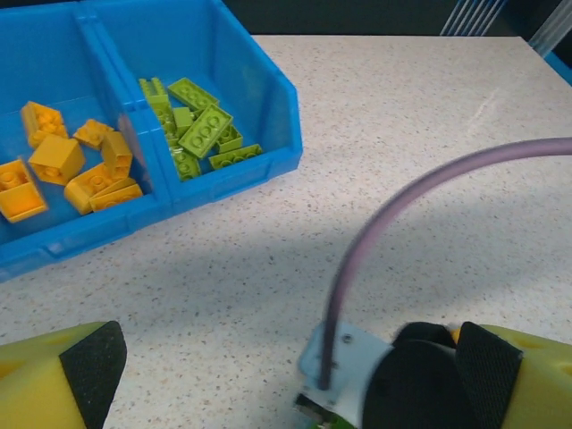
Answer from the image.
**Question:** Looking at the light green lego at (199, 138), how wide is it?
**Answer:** 3.4 centimetres.

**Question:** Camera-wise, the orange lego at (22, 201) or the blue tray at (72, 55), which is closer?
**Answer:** The orange lego.

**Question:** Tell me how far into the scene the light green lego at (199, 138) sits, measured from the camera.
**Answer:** 40.1 centimetres.

